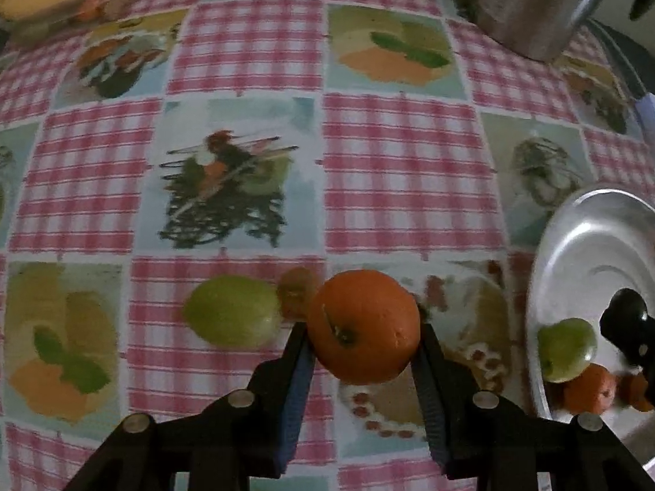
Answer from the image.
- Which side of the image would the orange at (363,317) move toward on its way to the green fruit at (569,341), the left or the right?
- Right.
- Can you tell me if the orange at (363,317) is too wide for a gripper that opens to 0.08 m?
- No.
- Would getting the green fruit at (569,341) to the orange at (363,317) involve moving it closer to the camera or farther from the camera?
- Closer.
